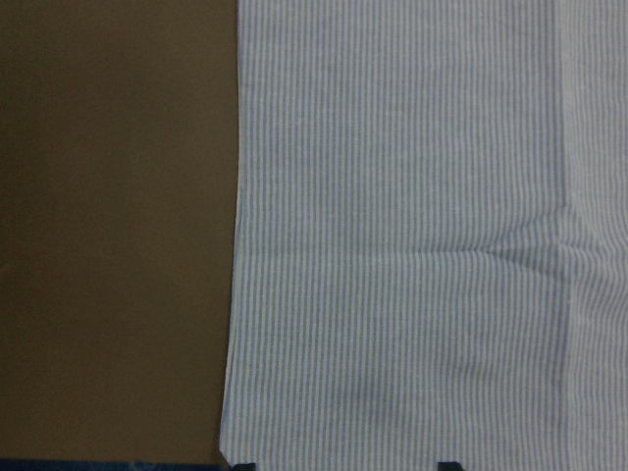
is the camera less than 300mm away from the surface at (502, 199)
Yes
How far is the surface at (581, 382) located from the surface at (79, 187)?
206mm
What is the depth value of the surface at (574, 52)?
184mm
